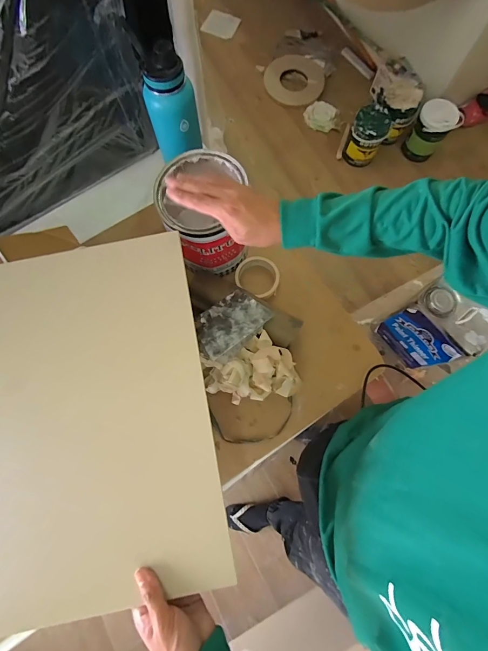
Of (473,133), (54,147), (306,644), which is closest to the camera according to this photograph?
(54,147)

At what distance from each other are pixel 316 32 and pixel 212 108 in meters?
0.832

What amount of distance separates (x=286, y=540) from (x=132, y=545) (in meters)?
0.630

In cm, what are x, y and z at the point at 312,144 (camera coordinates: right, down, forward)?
(36.5, -96.2, 169.8)

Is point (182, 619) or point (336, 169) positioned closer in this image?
point (182, 619)

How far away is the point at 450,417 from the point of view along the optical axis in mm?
324

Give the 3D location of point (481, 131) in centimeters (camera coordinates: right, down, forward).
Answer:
(129.9, -106.0, 174.8)

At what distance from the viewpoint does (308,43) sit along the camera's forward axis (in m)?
1.826

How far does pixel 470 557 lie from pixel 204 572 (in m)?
0.299

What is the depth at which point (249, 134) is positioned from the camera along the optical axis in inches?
64.57

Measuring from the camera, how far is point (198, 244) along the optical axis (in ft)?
1.867

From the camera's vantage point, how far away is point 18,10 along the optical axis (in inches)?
16.76

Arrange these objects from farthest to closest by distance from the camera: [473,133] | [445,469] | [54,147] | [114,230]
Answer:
1. [473,133]
2. [114,230]
3. [54,147]
4. [445,469]

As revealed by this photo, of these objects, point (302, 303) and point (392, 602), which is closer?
point (392, 602)

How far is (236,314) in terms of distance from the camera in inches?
24.61

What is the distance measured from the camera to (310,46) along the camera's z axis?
1823 mm

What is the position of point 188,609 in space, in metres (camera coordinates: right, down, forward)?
(-0.068, 0.352, 0.396)

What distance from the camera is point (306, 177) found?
1617 millimetres

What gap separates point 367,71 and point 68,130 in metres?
1.926

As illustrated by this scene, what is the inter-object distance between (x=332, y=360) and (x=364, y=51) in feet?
6.634

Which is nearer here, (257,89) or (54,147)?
(54,147)

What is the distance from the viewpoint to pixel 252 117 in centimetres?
170.1

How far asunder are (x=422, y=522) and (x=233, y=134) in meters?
1.781
